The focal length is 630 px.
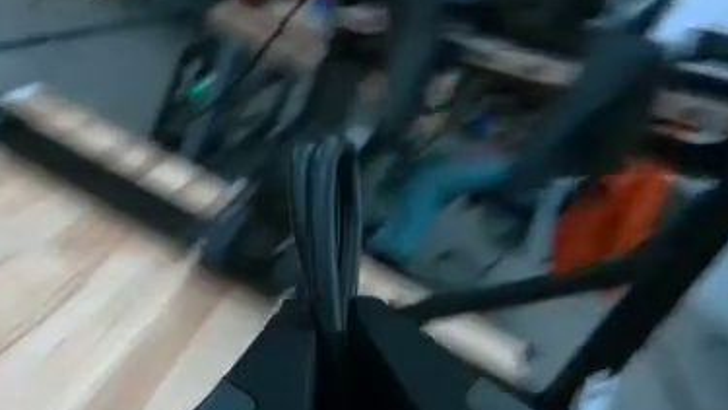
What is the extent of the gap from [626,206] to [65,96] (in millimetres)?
2379

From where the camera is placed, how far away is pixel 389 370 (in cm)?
7.8

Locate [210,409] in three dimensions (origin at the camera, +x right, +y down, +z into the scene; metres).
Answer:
(-0.017, 0.022, 0.066)

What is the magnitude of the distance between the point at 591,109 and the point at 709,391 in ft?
11.479

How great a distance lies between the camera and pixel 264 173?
26.42 inches

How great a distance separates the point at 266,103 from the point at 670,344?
246.3cm

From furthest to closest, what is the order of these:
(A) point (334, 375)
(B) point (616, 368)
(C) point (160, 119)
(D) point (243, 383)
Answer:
1. (C) point (160, 119)
2. (B) point (616, 368)
3. (A) point (334, 375)
4. (D) point (243, 383)

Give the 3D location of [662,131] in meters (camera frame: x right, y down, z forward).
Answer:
(0.119, -0.030, 0.275)

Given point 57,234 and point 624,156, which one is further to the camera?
point 57,234

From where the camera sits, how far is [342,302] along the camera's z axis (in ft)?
0.328

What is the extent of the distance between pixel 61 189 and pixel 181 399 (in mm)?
308

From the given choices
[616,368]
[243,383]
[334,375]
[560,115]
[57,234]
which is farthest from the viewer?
[616,368]

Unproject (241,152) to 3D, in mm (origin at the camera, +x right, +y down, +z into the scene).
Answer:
(-548, -231, 2740)

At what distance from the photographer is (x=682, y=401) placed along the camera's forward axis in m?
2.996

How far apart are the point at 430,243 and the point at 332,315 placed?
278.0 cm

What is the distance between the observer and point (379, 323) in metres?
0.095

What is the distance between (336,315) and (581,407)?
622mm

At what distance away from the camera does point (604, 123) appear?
10.20 inches

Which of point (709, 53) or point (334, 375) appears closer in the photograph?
point (334, 375)

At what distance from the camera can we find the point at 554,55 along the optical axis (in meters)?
0.279

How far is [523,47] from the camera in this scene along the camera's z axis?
11.14 inches

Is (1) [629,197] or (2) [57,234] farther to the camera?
(1) [629,197]

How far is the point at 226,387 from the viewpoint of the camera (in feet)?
0.232
